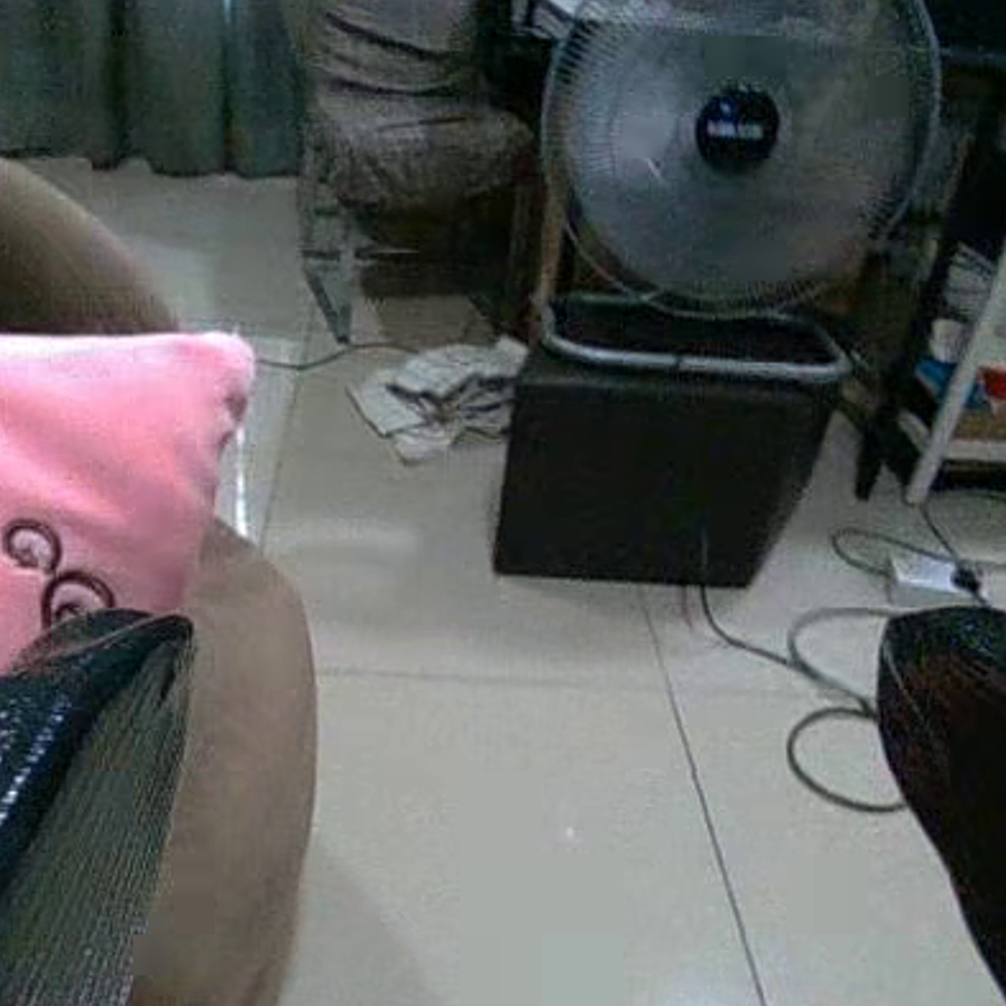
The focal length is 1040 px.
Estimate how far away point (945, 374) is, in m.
1.637
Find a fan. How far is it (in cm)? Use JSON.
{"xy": [741, 100], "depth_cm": 117.7}
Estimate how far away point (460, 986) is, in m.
0.949
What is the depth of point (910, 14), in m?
1.137
